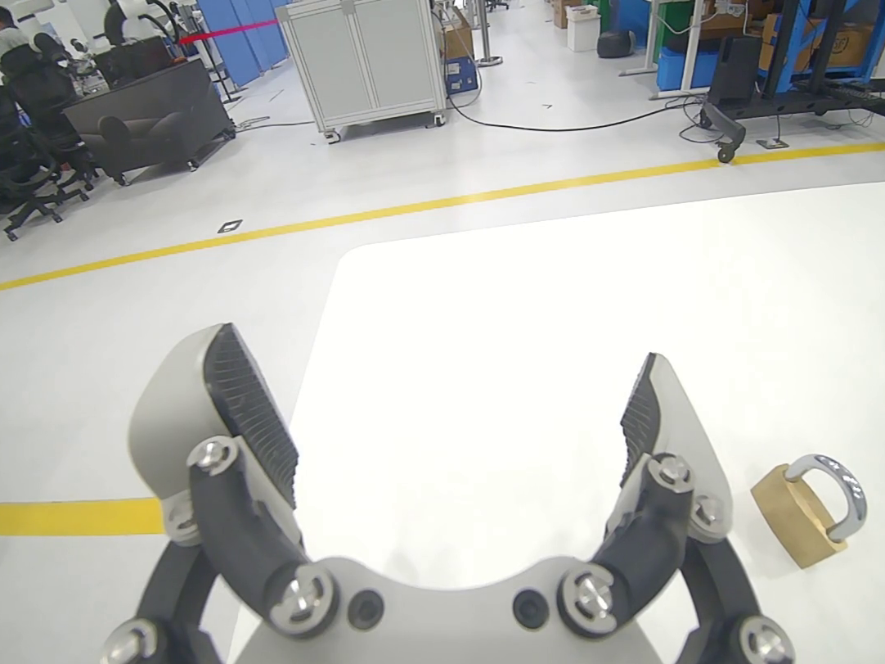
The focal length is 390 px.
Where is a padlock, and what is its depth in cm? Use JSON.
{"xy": [808, 509], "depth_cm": 19.1}
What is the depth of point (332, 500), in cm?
25.8
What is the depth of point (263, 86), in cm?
564.5
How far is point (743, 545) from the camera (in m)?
0.206
